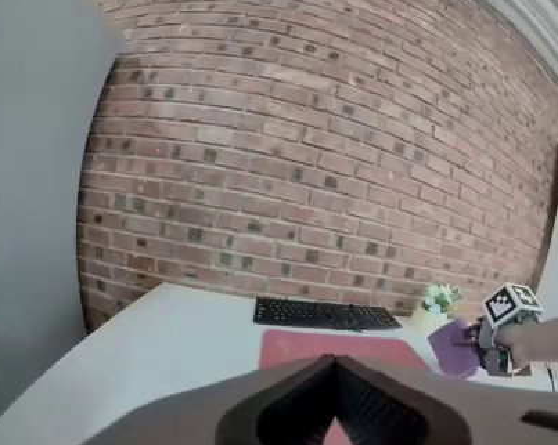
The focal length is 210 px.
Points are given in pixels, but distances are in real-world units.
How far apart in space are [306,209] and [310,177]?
0.312ft

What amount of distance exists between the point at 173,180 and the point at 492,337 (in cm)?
84.5

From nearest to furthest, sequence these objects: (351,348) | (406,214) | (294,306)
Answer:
(351,348), (294,306), (406,214)

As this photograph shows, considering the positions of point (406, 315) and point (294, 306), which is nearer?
point (294, 306)

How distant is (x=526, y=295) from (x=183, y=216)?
2.761 feet

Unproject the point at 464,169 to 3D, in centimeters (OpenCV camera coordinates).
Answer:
(68.6, -23.8, 60.2)

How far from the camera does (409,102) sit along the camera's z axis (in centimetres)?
59.1

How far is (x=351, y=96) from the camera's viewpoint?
59.6cm

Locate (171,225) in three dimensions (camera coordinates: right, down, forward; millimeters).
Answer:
(-327, 4, 633)

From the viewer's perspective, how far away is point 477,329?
0.240 meters

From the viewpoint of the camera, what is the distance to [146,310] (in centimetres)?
47.1

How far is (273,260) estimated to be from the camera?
63.8cm

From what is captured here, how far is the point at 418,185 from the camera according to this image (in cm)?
61.2

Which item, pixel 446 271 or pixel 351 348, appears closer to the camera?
pixel 351 348

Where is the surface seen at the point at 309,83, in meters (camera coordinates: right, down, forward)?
(0.073, -0.429, 0.596)

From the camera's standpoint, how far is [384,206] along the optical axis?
620mm

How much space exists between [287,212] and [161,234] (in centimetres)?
39.1

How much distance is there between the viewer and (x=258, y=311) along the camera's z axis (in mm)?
528

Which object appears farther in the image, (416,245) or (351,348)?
(416,245)

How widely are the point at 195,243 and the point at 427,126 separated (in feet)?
2.806

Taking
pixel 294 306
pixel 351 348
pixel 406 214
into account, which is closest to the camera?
pixel 351 348

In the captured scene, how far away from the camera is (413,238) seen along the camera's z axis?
62.6 cm

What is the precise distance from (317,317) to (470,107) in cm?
99.0
